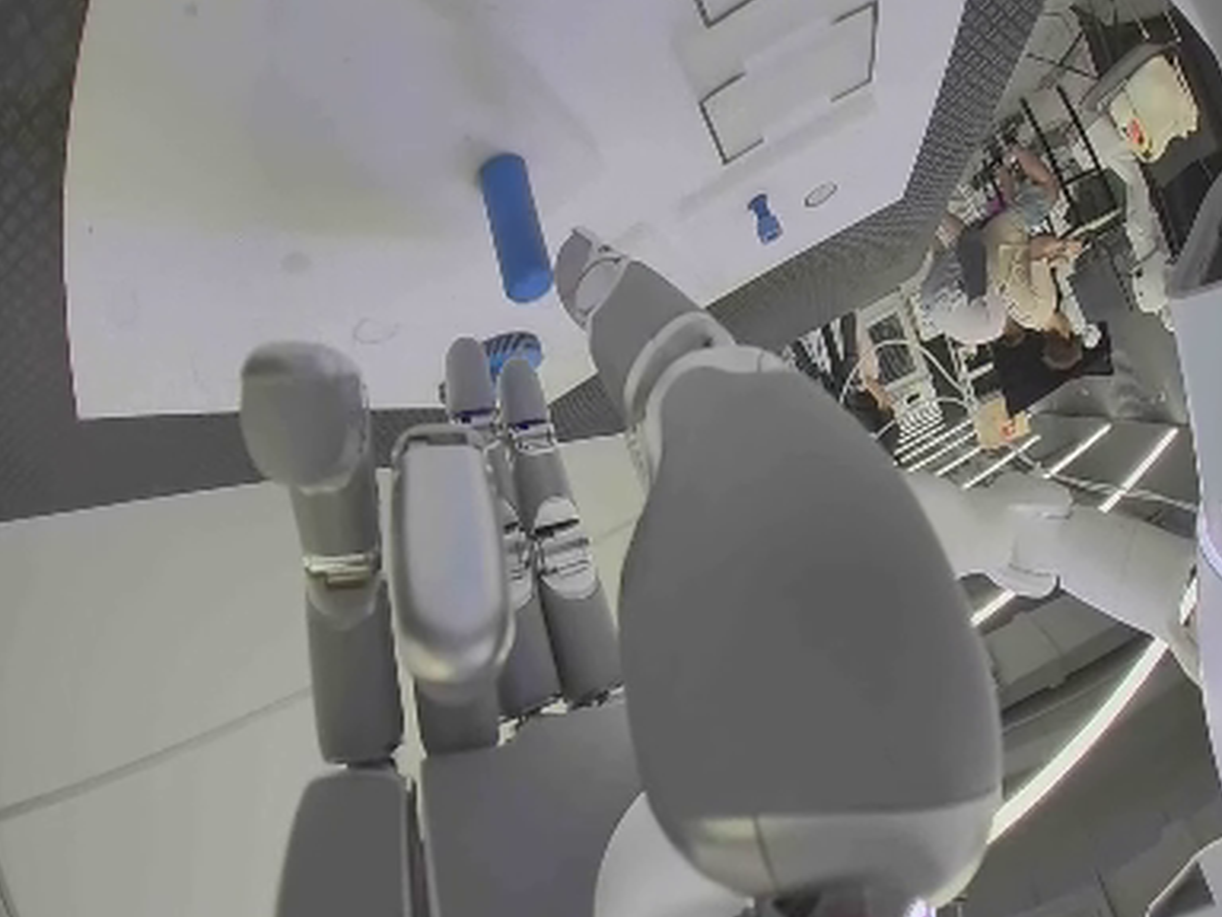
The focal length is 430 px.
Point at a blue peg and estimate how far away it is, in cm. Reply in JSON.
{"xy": [513, 227], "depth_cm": 12.3}
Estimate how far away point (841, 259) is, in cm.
39.0
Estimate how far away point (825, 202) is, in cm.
25.0
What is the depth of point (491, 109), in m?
0.113
